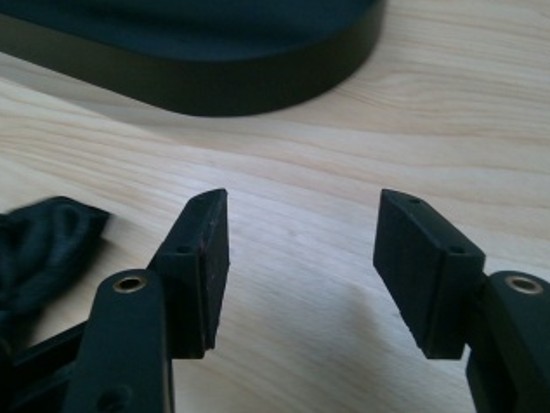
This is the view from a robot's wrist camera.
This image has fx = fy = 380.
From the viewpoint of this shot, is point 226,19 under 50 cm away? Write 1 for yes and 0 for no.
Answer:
1
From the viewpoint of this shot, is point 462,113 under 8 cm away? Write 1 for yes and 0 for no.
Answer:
0
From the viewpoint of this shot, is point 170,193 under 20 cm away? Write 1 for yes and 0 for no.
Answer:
1
